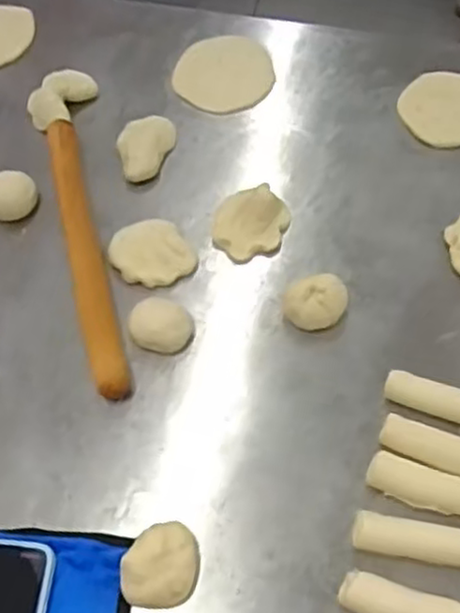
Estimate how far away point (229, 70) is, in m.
0.72
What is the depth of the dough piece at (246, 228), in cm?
63.4
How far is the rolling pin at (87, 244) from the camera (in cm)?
62.3
